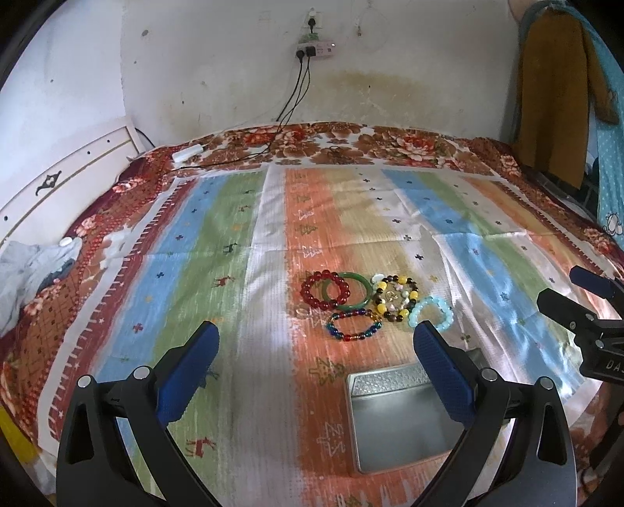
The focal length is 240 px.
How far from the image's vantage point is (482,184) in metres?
0.724

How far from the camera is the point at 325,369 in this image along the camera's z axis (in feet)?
0.808

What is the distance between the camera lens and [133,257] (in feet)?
1.276

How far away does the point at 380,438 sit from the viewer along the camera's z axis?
0.177m

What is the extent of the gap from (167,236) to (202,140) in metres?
0.705

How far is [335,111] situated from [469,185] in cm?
64.6

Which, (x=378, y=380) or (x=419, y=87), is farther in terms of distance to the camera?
(x=419, y=87)

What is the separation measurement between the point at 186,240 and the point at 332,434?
423 mm

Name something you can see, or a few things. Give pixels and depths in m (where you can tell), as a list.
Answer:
- red bead bracelet (325, 291)
- green bangle (351, 294)
- floral blanket (351, 144): 0.875 m
- striped cloth (241, 273): 0.363 m
- light blue bead bracelet (431, 314)
- multicolour bead bracelet (353, 325)

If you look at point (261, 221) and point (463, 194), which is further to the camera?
point (463, 194)

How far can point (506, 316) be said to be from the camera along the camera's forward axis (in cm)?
28.2

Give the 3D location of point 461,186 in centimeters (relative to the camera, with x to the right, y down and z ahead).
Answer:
(49.2, -24.2, 68.1)

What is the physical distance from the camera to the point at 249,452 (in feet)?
0.538

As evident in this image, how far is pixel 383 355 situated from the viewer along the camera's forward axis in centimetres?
25.8

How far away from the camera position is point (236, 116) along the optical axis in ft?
2.959

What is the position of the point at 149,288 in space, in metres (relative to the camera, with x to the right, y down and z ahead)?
(-0.280, 0.052, 0.330)

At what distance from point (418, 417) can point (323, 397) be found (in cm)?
10.4

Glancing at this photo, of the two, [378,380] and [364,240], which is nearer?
[378,380]
